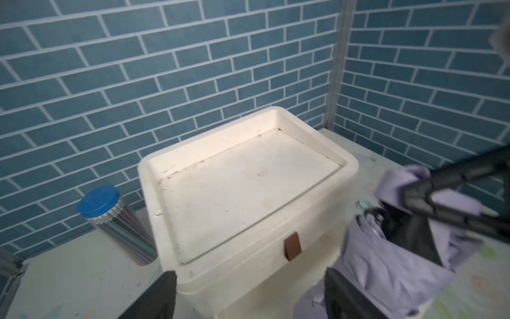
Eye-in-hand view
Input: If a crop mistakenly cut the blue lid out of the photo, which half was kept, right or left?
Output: Right.
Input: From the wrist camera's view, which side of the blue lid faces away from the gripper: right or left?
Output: Left.
